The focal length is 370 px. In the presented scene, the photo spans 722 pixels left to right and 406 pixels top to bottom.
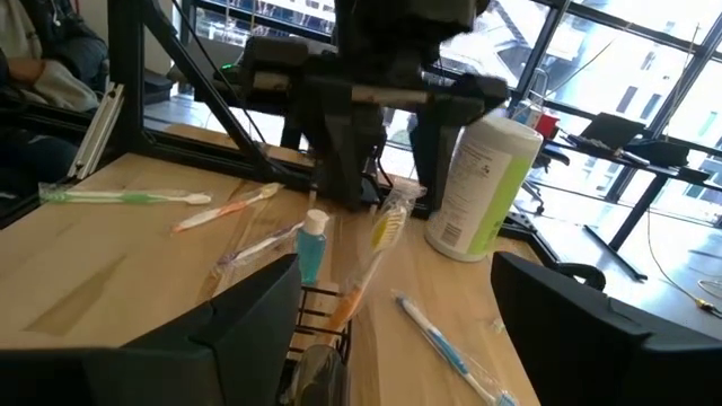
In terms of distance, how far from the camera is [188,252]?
0.42m

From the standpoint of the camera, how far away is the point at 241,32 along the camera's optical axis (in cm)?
333.1

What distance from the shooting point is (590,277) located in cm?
58.6

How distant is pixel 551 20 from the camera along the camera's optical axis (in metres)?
3.35

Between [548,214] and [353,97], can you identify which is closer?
[353,97]

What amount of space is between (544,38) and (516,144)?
140.52 inches

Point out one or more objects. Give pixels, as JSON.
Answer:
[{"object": "rack", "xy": [306, 329]}]

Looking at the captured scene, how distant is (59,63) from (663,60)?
15.144ft

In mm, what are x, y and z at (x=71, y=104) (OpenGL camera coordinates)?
(-962, 315, -1164)

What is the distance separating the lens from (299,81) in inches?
8.14

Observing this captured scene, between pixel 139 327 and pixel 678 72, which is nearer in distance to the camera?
pixel 139 327

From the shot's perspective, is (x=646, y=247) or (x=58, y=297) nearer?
(x=58, y=297)

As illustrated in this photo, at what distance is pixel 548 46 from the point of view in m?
3.44

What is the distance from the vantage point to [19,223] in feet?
1.27

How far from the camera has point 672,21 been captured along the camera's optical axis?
11.075 feet

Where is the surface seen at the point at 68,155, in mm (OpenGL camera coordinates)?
(-876, 136, -1048)

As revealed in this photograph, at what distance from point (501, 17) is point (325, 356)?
3825 mm

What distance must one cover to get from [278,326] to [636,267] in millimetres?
3573
